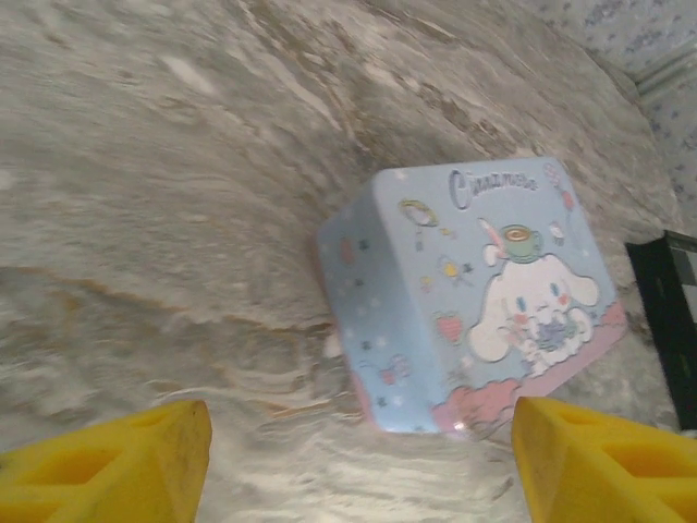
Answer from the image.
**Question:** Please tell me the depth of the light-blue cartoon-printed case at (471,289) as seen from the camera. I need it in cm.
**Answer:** ~20.7 cm

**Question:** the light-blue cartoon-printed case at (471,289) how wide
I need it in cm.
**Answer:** ~12.7 cm

